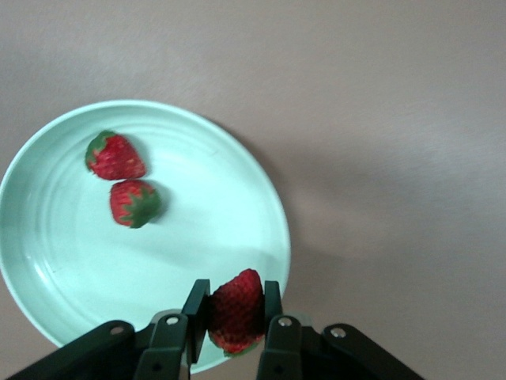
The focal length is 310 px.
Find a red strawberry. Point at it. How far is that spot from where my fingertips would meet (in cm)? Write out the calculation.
Where the fingertips would meet: pixel (236, 309), depth ≈ 16.4 cm
Red strawberry: pixel (113, 158), depth ≈ 18.8 cm
Ahead = object depth - fingertip depth = 18.8 - 16.4 = 2.4 cm
Right of the fingertips ≈ -7.7 cm
Down from the fingertips ≈ -8.4 cm
Distance = √(ahead² + right² + down²) = √(2.4² + (-7.7)² + (-8.4)²) = 11.6 cm
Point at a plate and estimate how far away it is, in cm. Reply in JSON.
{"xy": [80, 271], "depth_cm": 22.8}
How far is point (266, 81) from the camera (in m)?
0.20
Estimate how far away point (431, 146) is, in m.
0.21
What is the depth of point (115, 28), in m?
0.20
